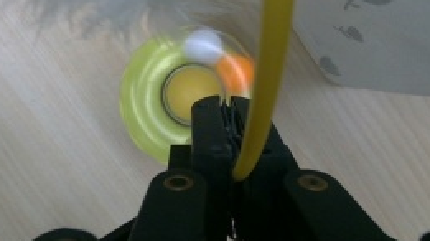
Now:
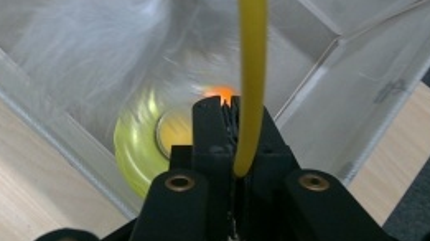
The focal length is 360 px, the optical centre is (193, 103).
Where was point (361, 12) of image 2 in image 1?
out of view
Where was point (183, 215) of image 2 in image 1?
on the gripper
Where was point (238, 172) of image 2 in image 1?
on the gripper
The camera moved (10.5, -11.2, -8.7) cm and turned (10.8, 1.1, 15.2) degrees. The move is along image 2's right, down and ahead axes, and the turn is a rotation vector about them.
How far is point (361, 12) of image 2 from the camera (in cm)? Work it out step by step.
Same point in image 1: out of view, so can't triangulate
Depth by eye ~ 35.2 cm
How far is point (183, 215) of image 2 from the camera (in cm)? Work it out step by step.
Same point in image 1: it moves with the camera, so can't triangulate
Depth by eye ~ 6.6 cm
